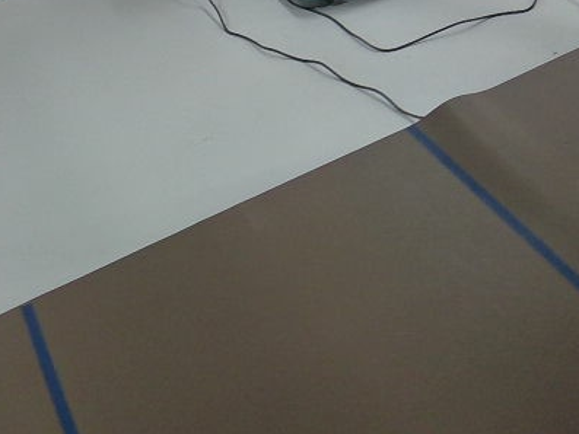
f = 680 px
1. Depth reading at the point at (92, 300)? Answer in a sentence.
From where the picture was taken, the point at (92, 300) is about 56.0cm away.
2. From the camera, how far is the point at (566, 19)? Answer in a sentence.
Along the camera's viewing axis, the point at (566, 19) is 70.3cm out.
3. Determine whether the point at (45, 168) is positioned farther from the camera than the point at (188, 408).
yes
4. Who's farther from the camera here, the point at (455, 268) or the point at (533, 5)? Answer in a sentence.
In this photo, of the point at (455, 268) and the point at (533, 5), the more distant one is the point at (533, 5).
5. Find the real distance, not the image one, between the point at (188, 408) and the point at (533, 5). Answer in a sentence.
distance from the point at (188, 408) to the point at (533, 5) is roughly 54.7cm
6. What's the z-distance of the point at (255, 40) from the camera? Answer in a sentence.
Along the camera's viewing axis, the point at (255, 40) is 82.3cm out.
7. What is the direct line distance between the point at (255, 40) and the point at (566, 19)? Answer in a sentence.
A string stretched from the point at (255, 40) to the point at (566, 19) would measure 34.5cm.
